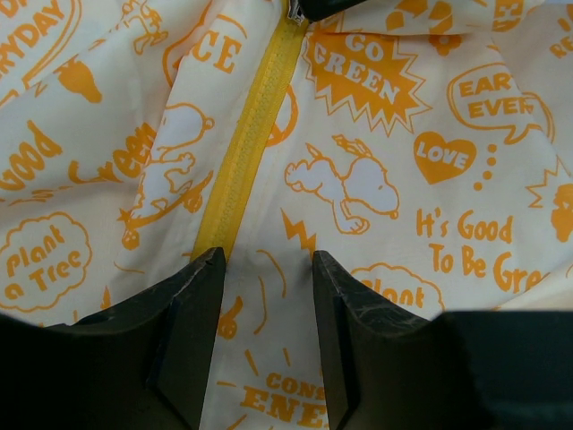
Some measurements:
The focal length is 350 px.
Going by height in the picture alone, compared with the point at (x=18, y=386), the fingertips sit higher.
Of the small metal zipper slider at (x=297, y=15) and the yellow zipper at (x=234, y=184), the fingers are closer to the yellow zipper.
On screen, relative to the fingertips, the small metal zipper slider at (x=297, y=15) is higher.
